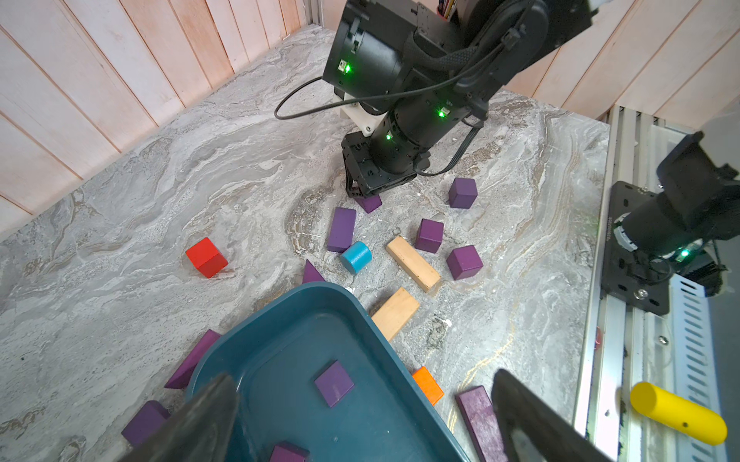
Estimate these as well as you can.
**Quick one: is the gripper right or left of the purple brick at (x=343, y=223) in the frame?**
Right

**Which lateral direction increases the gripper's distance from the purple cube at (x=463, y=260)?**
Left

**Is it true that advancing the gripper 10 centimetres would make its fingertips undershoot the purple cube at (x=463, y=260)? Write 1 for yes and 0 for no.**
1

